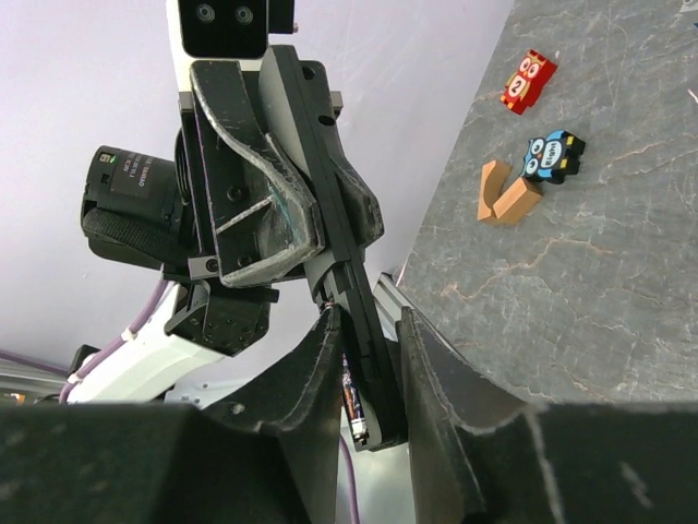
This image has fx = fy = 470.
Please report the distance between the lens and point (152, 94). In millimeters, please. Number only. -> 624
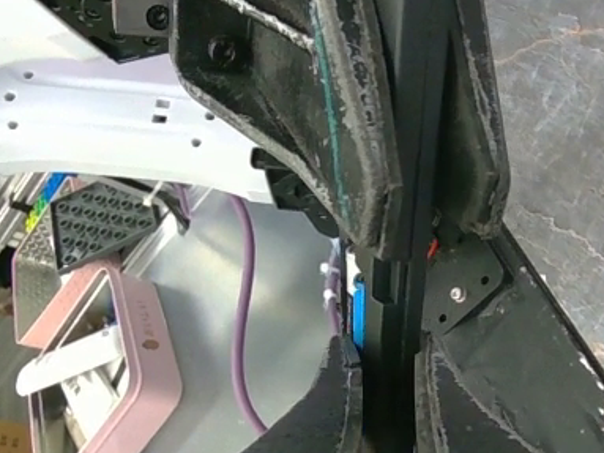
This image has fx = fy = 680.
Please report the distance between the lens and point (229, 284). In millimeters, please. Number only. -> 682
